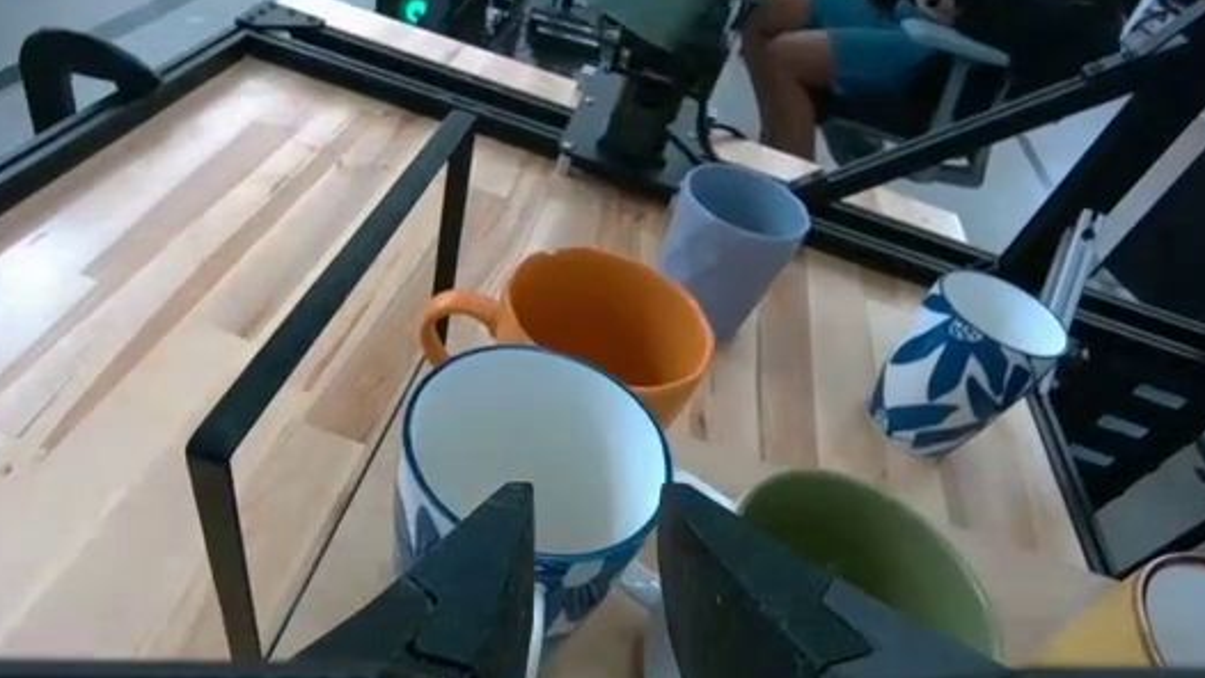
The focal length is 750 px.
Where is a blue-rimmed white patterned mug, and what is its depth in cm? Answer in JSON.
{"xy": [974, 358], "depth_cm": 44.1}
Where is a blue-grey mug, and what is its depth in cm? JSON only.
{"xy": [750, 241], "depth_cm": 46.9}
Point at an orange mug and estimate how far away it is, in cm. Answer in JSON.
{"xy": [592, 303], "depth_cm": 33.9}
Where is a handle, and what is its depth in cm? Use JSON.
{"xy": [466, 303], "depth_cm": 30.4}
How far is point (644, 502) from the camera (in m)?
0.225
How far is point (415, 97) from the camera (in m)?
0.678
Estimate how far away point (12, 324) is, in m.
0.403
